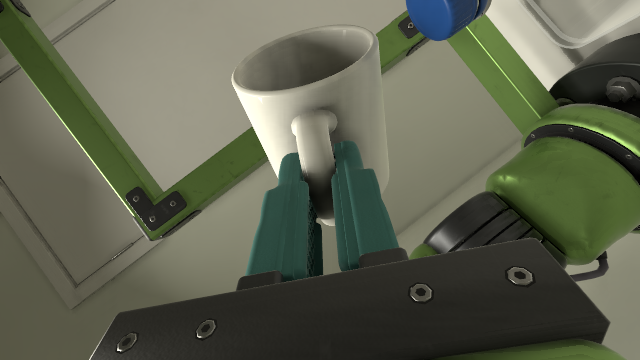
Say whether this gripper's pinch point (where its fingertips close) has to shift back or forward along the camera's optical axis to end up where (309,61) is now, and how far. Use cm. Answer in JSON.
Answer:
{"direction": "forward", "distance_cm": 5.0}

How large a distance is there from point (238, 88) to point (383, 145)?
0.088m

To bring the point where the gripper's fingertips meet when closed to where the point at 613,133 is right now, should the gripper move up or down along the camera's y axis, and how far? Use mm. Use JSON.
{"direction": "up", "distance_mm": 31}

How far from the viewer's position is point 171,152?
1.146 metres

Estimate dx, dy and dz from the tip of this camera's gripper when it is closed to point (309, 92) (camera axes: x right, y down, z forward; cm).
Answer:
(-0.7, -3.4, -1.6)

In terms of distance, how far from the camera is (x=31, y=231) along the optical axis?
1.116 meters

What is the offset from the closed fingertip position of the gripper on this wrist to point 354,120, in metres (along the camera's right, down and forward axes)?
(0.015, -0.025, 0.001)

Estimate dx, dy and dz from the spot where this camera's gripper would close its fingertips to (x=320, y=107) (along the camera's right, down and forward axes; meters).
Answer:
(-0.002, -0.029, -0.010)

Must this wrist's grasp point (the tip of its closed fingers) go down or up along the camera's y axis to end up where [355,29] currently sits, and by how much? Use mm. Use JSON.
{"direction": "up", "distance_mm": 81}

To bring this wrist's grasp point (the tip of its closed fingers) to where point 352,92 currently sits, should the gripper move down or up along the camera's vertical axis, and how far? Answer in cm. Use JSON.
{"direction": "up", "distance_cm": 3.7}

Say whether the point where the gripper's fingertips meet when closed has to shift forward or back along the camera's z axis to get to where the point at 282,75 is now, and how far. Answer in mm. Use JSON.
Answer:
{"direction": "forward", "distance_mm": 50}

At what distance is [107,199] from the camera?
113.6cm

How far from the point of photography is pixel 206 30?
117.1cm

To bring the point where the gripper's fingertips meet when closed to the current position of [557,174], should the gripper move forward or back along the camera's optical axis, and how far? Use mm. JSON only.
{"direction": "forward", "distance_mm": 104}

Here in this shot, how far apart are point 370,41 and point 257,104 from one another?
6.6 centimetres

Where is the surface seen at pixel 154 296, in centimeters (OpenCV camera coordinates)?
(-59.4, 41.8, 111.6)

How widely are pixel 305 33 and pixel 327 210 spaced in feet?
0.389

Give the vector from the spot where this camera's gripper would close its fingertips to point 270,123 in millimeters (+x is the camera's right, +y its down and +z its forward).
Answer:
(-27, -24, 1)

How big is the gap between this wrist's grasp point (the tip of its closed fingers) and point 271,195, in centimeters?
4.2

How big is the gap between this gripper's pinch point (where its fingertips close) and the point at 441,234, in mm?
165
